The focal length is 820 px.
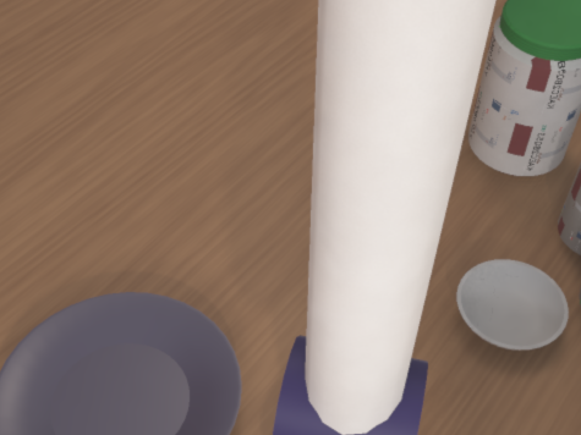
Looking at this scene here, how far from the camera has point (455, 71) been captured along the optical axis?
0.777ft

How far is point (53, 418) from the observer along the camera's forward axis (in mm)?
563

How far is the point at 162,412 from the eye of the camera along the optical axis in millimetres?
567

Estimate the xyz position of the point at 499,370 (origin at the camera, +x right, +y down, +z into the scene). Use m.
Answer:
(0.154, 0.113, 0.596)

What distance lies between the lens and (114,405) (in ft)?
1.871

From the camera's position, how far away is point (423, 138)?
254 millimetres

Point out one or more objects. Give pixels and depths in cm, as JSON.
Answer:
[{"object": "jar", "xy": [536, 80], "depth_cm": 64.6}, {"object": "plate", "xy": [115, 401], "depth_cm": 57.2}]

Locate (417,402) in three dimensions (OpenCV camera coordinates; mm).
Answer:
(65, 94, 414)

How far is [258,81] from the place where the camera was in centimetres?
81.3

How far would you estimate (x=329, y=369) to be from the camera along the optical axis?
37.3cm

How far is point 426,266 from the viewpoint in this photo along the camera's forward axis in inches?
12.55

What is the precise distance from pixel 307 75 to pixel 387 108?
0.588m
